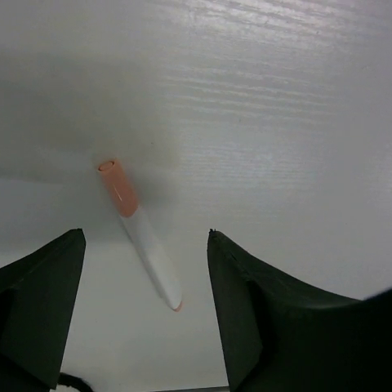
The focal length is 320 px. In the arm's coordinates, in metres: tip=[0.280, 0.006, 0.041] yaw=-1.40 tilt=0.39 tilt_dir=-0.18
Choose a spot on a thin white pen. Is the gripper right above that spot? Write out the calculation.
Thin white pen: at (142, 235)
Where the gripper would land: (136, 201)
Gap right in the picture ≈ 0.003 m
Gap up in the picture ≈ -0.025 m
Picture right, in the arm's axes = (cos(yaw), sin(yaw)) = (cos(-1.40), sin(-1.40)) = (0.170, -0.985)
Picture up, in the arm's axes = (-sin(yaw), cos(yaw)) = (0.985, 0.170)
Move = gap right * picture right + gap up * picture up = 0.003 * (0.170, -0.985) + (-0.025) * (0.985, 0.170) = (-0.024, -0.007) m
Goal = tip + move = (0.280, 0.006) + (-0.024, -0.007) = (0.256, -0.001) m
Length of the move = sqrt((-0.024)^2 + (-0.007)^2) = 0.025 m
Lined up (within 0.02 m)? 0.025 >= 0.02, so no
